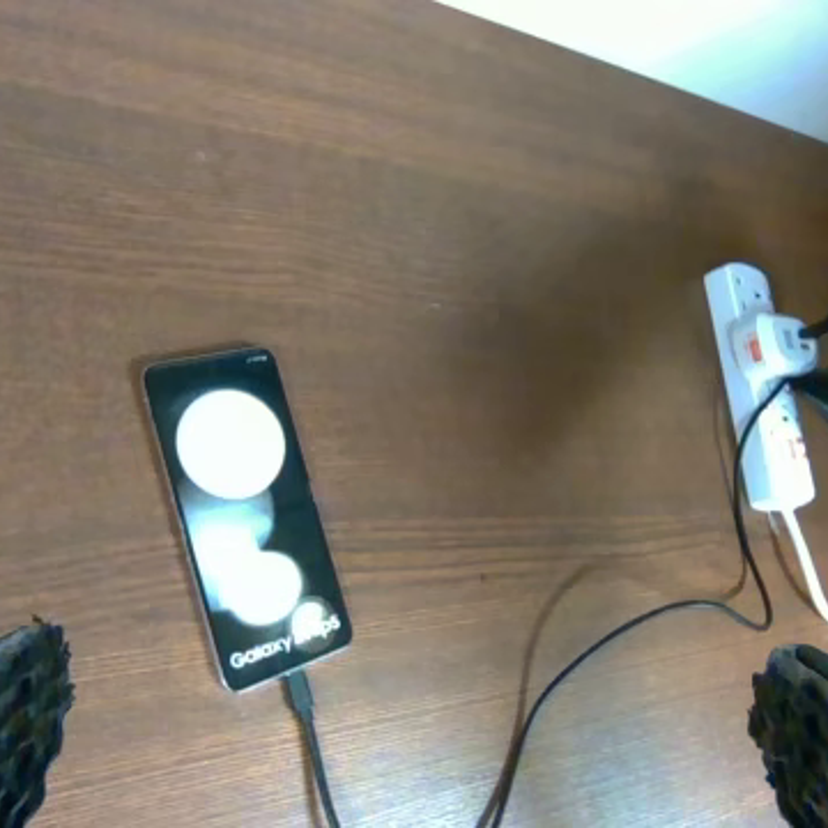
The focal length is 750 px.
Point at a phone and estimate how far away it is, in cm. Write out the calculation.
Pixel: (265, 571)
Edge pixels: (205, 354), (290, 670)
Apparent size = sqrt((290 - 205)^2 + (670 - 354)^2) = 327 px
Physical size ≈ 16.6 cm
Depth = focal length * physical size / apparent size = 750 * 16.6 / 327 = 38.1 cm
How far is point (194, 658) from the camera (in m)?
0.35
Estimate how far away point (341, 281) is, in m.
0.45
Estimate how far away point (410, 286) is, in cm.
47.8
